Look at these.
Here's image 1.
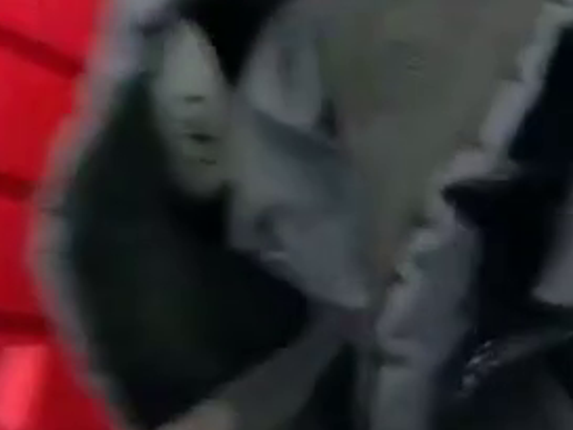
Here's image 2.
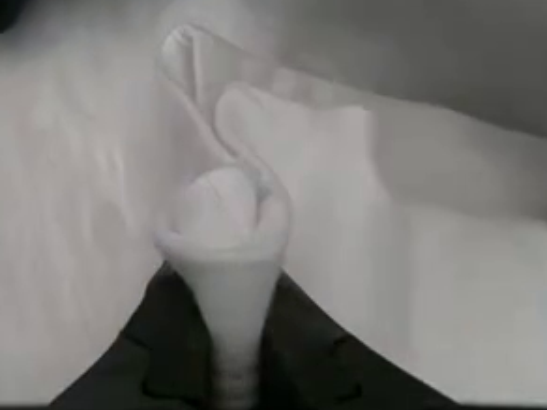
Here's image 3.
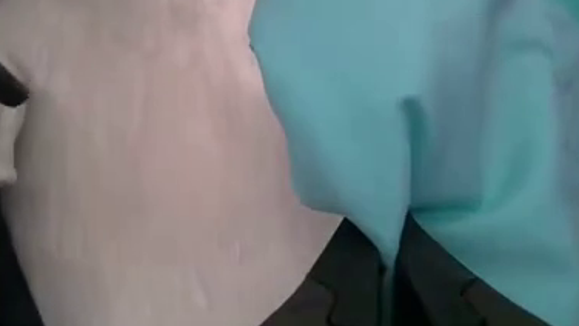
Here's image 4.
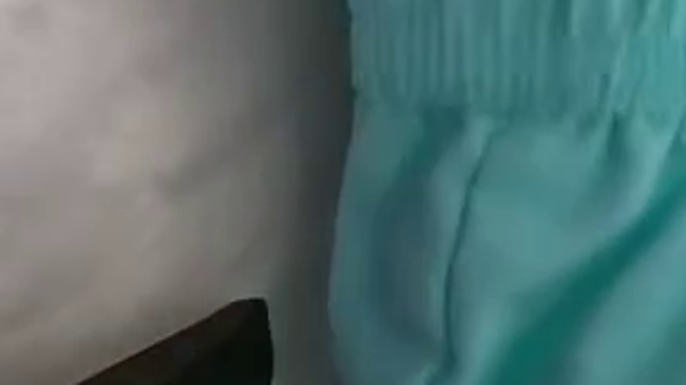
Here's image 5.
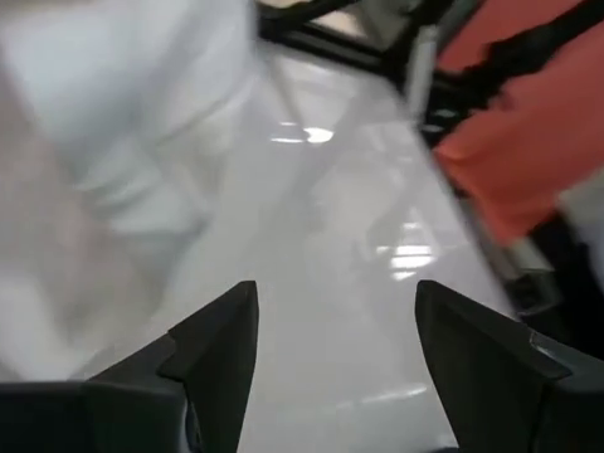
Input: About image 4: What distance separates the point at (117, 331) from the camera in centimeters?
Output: roughly 11.3 cm
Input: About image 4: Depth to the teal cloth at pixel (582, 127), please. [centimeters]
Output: roughly 10.2 cm
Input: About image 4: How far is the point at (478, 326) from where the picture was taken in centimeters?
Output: roughly 9.9 cm
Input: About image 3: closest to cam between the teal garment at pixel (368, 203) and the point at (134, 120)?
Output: the teal garment at pixel (368, 203)
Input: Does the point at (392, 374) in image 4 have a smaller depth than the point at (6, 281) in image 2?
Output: yes
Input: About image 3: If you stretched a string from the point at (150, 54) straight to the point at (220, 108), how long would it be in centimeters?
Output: roughly 5.9 cm
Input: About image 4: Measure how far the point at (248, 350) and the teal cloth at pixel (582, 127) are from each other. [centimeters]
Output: roughly 5.3 cm
